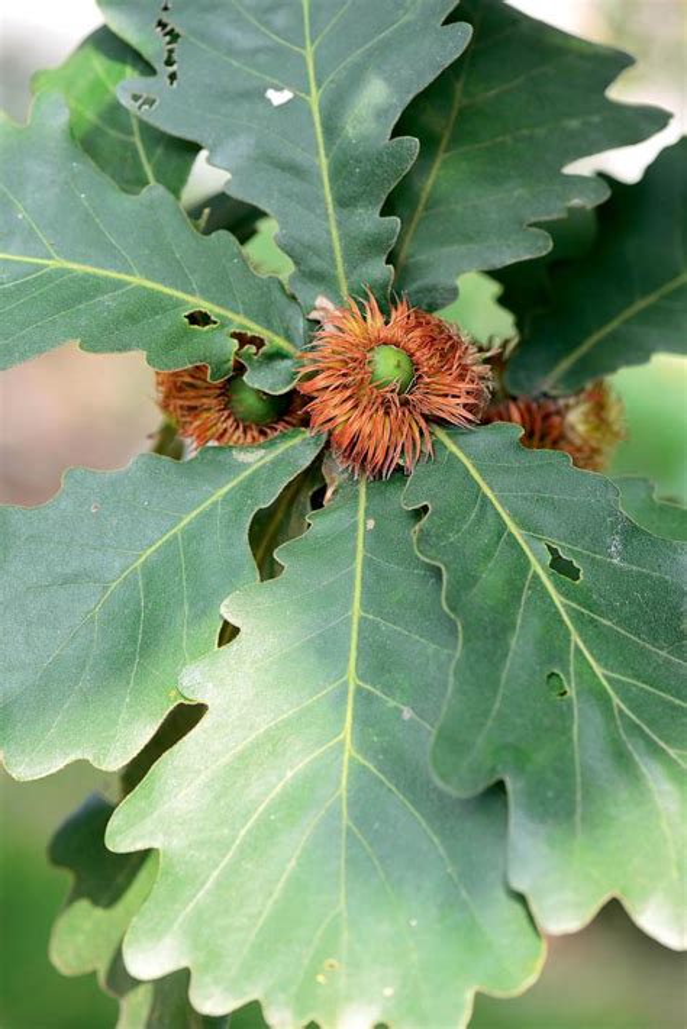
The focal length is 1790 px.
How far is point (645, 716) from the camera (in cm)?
38.5
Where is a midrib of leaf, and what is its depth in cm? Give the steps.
Location: (352, 700)
Opposite edges: (344, 983), (361, 483)
Size in pixels = √((361 − 344)² + (983 − 483)²) = 500 px
True size ≈ 11.0 cm
Depth = focal length × true size ÷ size in pixels = 1790 × 11.0 ÷ 500 = 39.4 cm
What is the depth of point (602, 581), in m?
0.400
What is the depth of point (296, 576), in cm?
40.9
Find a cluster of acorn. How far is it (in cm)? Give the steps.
Location: (387, 393)
Opposite edges: (157, 380), (618, 406)
Size in pixels = √((618 − 157)² + (406 − 380)²) = 462 px
True size ≈ 11.1 cm
Depth = focal length × true size ÷ size in pixels = 1790 × 11.1 ÷ 462 = 43.0 cm
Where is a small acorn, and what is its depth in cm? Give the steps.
Location: (389, 383)
Opposite edges: (303, 393), (490, 371)
Size in pixels = √((490 − 303)² + (393 − 371)²) = 188 px
True size ≈ 4.5 cm
Depth = focal length × true size ÷ size in pixels = 1790 × 4.5 ÷ 188 = 42.8 cm
